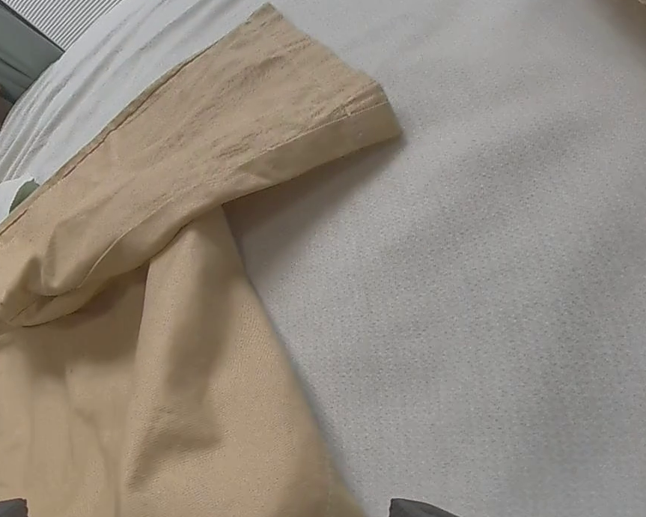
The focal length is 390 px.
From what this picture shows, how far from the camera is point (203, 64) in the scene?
1.043 ft

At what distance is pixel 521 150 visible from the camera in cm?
14.3

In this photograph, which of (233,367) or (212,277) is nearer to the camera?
(233,367)

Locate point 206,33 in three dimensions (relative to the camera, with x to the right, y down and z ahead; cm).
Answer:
(-10.4, -23.0, 35.7)

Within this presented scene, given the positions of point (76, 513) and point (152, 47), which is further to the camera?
point (152, 47)

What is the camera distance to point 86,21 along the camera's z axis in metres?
1.014

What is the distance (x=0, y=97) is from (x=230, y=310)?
1512 mm

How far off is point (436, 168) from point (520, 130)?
1.42 inches

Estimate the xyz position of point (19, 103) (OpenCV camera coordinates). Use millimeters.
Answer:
(-938, -548, 980)

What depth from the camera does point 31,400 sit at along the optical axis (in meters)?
0.216

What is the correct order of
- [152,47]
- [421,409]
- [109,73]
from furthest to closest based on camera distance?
[109,73]
[152,47]
[421,409]

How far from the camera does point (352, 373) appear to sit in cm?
13.4

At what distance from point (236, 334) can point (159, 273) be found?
4.3 cm

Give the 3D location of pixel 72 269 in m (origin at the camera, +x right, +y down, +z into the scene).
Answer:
(-0.125, 0.003, 0.170)

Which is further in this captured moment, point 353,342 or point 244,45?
point 244,45

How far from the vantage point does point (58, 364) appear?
214mm

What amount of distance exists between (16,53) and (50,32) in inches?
5.43

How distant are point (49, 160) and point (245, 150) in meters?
0.460

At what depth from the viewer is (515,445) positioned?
0.101m

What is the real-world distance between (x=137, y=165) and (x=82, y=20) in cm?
117.3

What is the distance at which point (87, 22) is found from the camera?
40.01 inches

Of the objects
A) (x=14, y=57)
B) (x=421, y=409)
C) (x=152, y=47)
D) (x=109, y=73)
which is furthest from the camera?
(x=14, y=57)

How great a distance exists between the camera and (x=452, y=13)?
20.2cm
